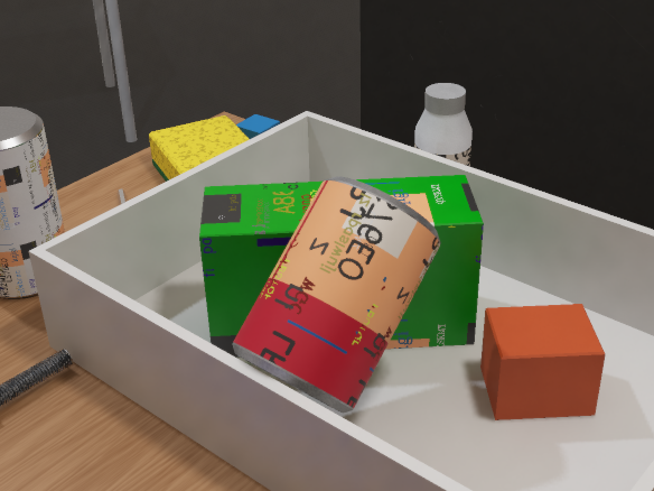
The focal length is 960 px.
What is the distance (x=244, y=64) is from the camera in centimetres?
289.4

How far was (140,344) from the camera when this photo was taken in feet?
1.800

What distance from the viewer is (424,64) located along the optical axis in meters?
1.047

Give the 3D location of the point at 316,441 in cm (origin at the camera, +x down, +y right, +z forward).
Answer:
(9.6, -0.5, 47.2)

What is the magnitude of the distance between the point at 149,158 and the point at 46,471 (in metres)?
0.379

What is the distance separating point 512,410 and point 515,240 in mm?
150

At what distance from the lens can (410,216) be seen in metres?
0.497

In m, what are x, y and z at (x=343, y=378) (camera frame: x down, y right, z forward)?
(0.068, 0.008, 0.488)

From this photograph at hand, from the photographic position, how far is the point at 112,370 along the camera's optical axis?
58.7cm

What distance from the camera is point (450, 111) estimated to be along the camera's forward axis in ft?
2.314

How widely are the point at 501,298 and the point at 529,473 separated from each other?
16.3 centimetres

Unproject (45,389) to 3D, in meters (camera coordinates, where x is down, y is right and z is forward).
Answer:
(0.089, -0.175, 0.597)

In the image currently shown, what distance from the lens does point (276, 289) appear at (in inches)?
19.68

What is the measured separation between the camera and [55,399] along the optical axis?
58.9 centimetres

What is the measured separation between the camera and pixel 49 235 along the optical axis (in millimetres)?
666

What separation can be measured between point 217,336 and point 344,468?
0.546 feet
